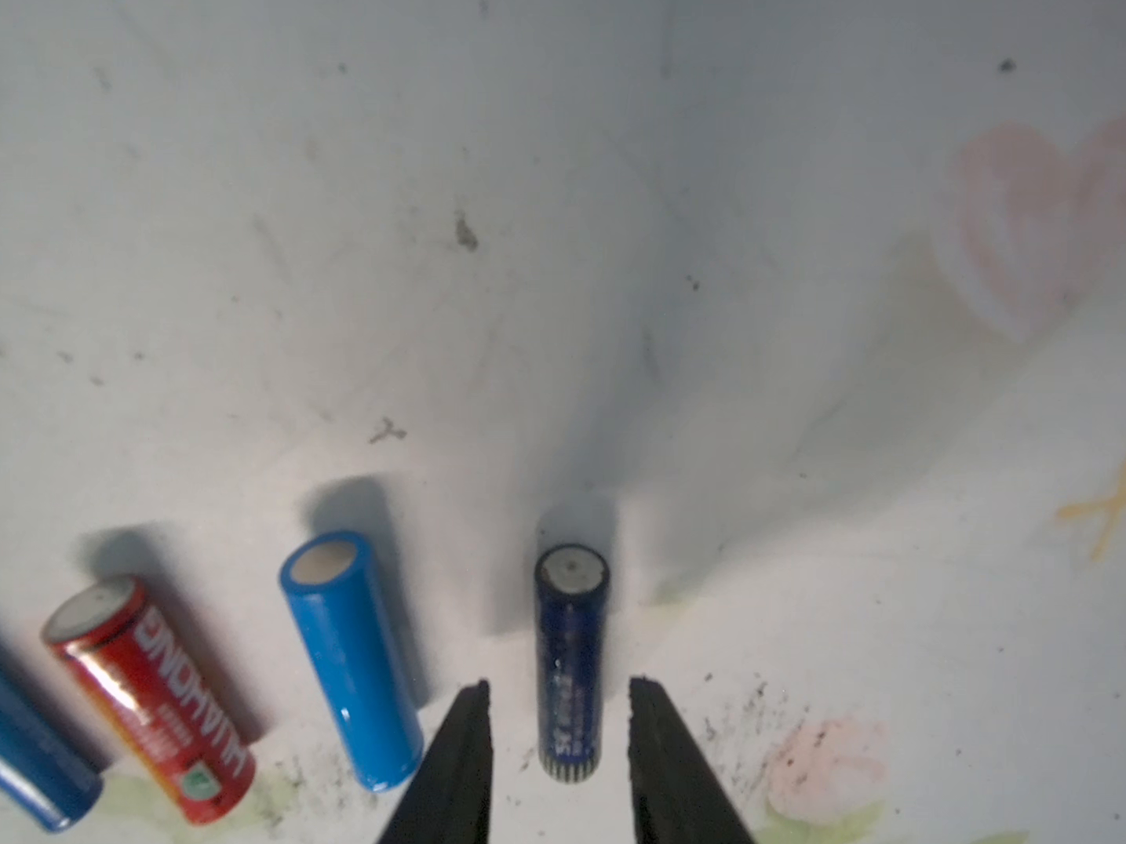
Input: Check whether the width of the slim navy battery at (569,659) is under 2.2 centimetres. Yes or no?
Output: Yes
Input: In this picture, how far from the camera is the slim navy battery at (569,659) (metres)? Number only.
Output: 0.094
